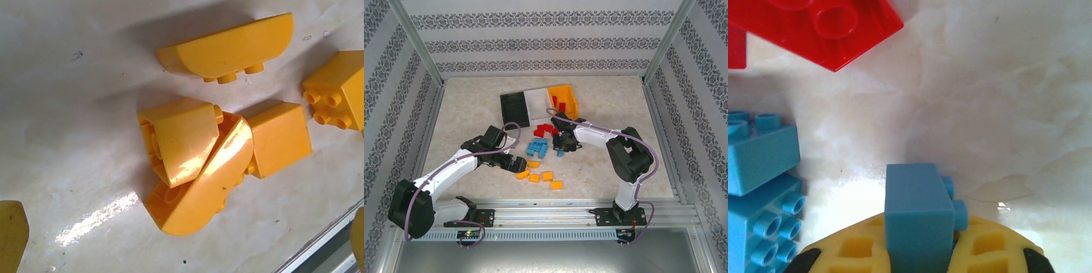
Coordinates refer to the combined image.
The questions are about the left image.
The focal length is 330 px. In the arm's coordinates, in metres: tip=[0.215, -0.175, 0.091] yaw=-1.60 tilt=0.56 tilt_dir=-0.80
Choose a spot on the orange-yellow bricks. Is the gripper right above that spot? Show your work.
Orange-yellow bricks: at (199, 164)
Where the gripper would land: (127, 158)
Gap right in the picture ~ 0.026 m
Gap up in the picture ~ 0.002 m
Picture right, in the arm's axes = (cos(yaw), sin(yaw)) = (cos(-1.60), sin(-1.60)) = (-0.029, -1.000)
Picture up, in the arm's axes = (-sin(yaw), cos(yaw)) = (1.000, -0.029)
Move = gap right * picture right + gap up * picture up = 0.026 * (-0.029, -1.000) + 0.002 * (1.000, -0.029) = (0.001, -0.026) m
Goal = tip + move = (0.215, -0.175) + (0.001, -0.026) = (0.216, -0.201) m
Length of the move = sqrt(0.001**2 + (-0.026)**2) = 0.026 m
Lined up (within 0.02 m)? 0.026 >= 0.02, so no
